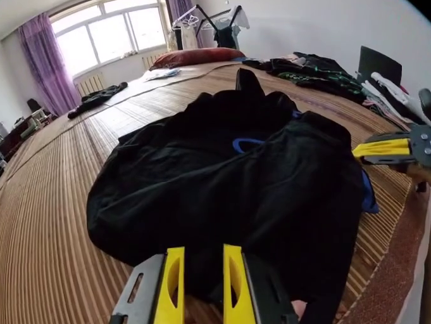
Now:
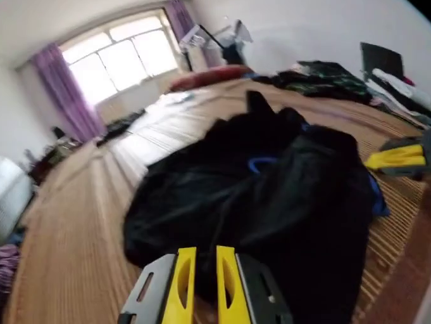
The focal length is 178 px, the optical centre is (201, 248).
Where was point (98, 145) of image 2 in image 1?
[71, 117]
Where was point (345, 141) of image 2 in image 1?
[340, 133]
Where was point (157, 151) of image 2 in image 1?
[133, 124]
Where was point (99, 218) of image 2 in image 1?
[63, 194]
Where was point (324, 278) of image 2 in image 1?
[313, 272]
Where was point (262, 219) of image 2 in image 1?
[247, 202]
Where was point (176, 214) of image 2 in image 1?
[149, 191]
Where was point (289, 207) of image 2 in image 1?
[278, 191]
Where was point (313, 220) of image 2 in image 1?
[304, 208]
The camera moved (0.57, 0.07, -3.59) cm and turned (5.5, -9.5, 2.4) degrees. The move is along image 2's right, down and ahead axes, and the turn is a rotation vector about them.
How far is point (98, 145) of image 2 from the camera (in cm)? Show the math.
In image 1: (71, 117)
Lens distortion: too large to triangulate
Estimated depth ≈ 117.5 cm
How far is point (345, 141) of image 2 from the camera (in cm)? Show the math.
In image 1: (340, 133)
Lens distortion: too large to triangulate
Estimated depth ≈ 23.1 cm
